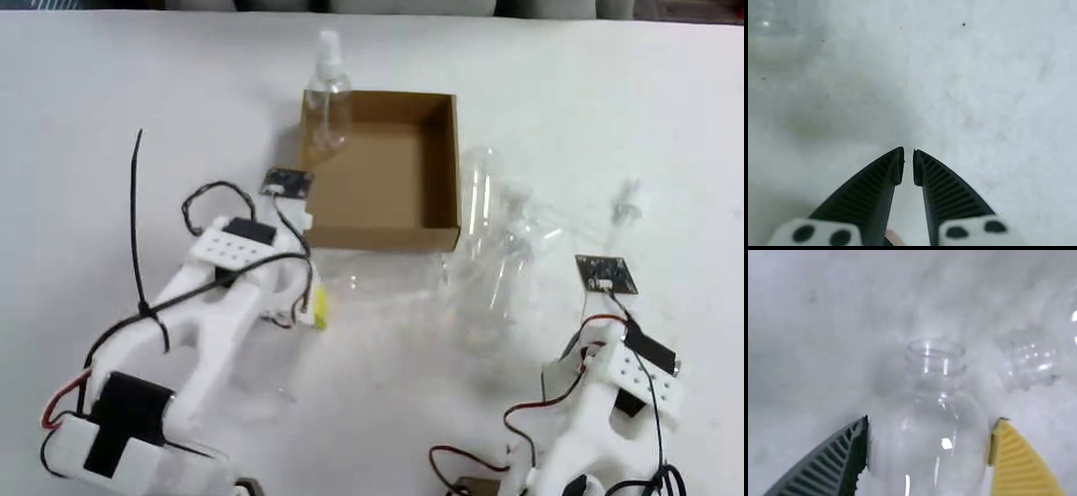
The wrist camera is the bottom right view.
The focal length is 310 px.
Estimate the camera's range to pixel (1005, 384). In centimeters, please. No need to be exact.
About 13 cm from the camera.
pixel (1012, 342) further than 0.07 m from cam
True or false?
true
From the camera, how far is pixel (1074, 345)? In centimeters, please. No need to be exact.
Roughly 12 cm.
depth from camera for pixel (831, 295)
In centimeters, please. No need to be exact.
It's about 11 cm away.
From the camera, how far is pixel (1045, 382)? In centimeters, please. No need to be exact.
The camera is 13 cm from pixel (1045, 382).
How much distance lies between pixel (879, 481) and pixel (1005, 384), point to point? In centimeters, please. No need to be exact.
~7 cm
